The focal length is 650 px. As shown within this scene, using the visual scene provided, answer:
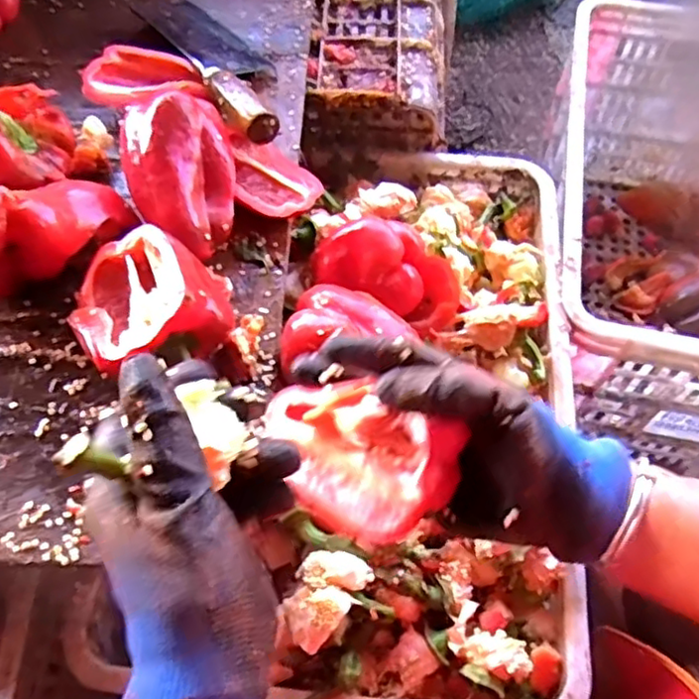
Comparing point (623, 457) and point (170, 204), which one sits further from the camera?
point (170, 204)

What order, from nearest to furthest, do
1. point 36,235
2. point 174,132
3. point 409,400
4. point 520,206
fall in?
1. point 409,400
2. point 36,235
3. point 174,132
4. point 520,206

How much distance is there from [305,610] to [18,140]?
412mm

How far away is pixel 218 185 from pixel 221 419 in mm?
263

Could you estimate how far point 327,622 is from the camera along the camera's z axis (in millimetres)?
405

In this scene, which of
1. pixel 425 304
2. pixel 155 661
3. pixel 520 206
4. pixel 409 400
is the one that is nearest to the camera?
pixel 155 661

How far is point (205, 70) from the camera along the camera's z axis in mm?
587

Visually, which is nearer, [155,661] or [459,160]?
[155,661]

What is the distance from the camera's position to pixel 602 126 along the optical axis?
95.9 centimetres

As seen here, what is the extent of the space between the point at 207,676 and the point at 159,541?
0.180ft

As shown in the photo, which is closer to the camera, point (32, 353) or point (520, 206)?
point (32, 353)

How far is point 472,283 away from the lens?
2.033ft

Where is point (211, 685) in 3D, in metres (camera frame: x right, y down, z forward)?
(-0.053, 0.130, 0.253)

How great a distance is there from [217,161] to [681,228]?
2.551 feet

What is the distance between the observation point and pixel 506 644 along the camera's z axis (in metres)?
0.42

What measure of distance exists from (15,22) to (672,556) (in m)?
0.76

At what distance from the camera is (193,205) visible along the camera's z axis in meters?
0.50

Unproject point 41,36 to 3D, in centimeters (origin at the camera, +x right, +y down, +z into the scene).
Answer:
(-31.6, -32.1, 66.6)

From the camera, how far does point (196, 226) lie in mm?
496

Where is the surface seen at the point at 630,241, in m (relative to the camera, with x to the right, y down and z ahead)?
(0.419, -0.161, 0.967)

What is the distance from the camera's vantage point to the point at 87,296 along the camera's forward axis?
0.46 meters

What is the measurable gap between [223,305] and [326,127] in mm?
317

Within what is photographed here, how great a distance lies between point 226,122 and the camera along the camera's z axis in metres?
0.56
